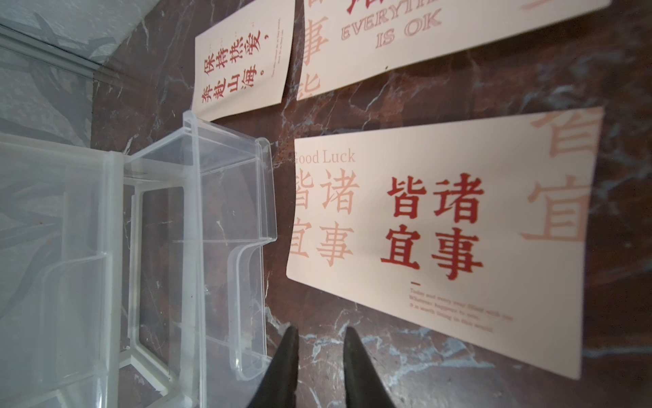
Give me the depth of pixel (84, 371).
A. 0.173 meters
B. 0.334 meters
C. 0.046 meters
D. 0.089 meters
A
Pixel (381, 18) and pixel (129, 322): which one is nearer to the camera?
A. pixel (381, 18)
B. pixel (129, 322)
A
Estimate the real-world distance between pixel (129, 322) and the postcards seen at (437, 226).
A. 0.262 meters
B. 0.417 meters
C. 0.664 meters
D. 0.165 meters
B
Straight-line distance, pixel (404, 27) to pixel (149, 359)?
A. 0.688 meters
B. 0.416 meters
B
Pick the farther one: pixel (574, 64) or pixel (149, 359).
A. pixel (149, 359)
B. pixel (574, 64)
A
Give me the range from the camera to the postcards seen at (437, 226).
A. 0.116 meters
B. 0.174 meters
A
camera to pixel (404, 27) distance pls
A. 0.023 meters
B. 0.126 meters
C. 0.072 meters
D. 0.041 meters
B
